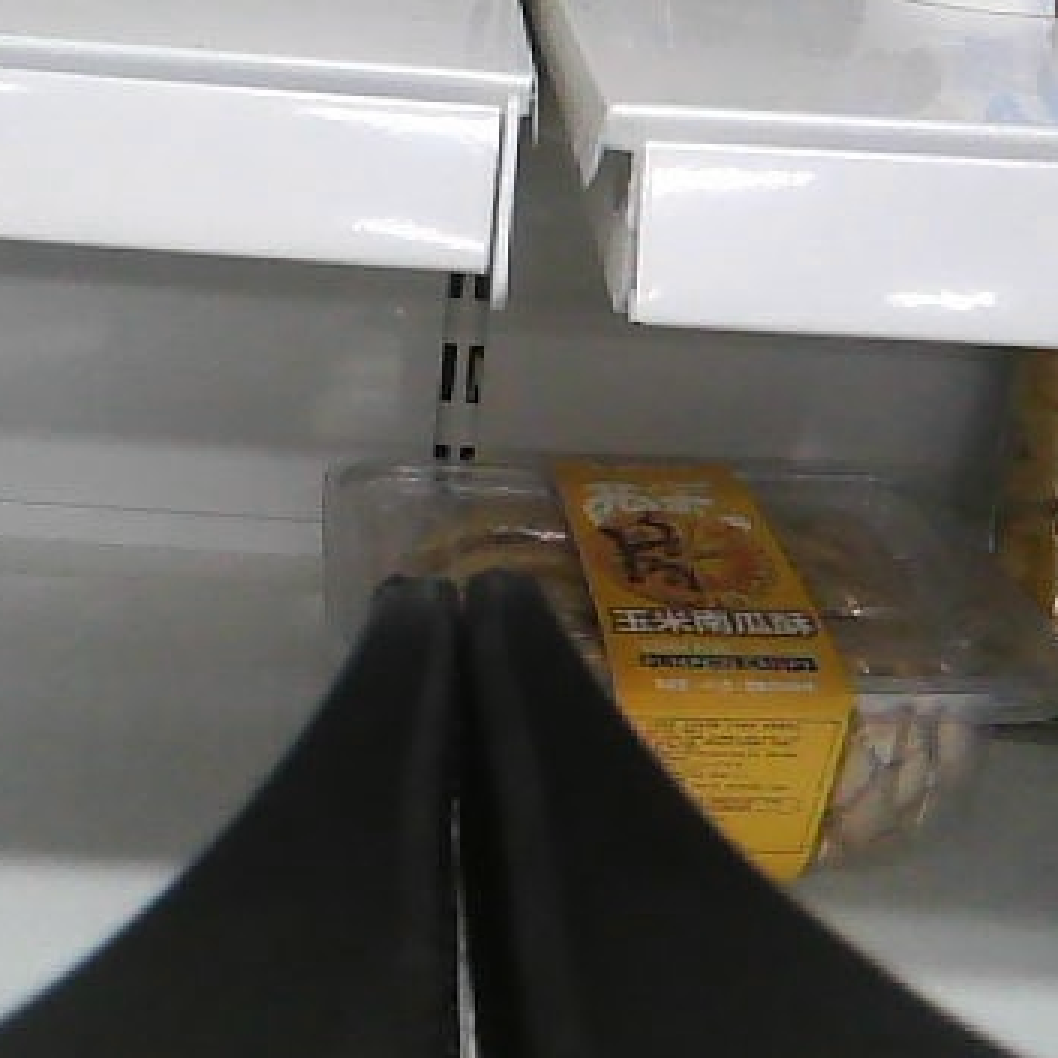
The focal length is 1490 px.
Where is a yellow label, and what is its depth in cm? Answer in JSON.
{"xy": [731, 677], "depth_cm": 45.3}
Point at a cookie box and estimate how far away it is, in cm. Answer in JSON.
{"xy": [951, 659], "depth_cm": 47.7}
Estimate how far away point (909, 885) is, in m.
0.508
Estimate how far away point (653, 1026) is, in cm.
6.1
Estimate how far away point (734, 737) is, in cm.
45.5
